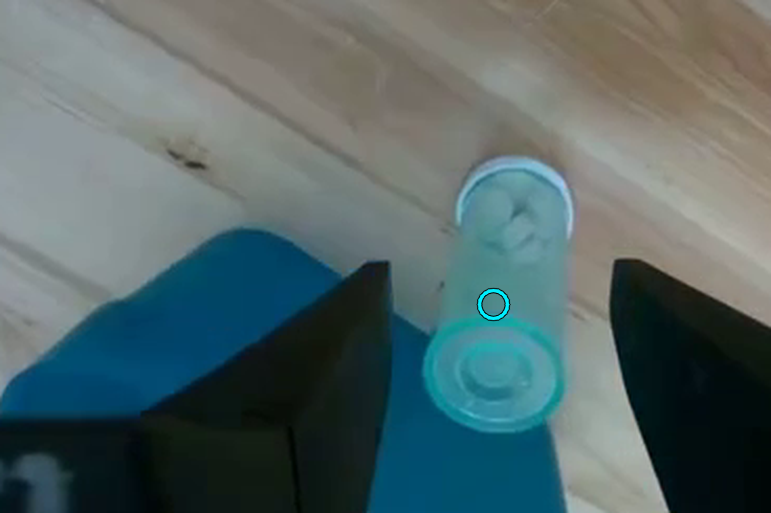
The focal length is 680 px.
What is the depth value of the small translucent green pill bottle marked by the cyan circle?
Roughly 10.9 cm from the viewpoint.

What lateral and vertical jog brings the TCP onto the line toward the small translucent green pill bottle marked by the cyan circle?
About 0.3 cm left and 0.2 cm down.

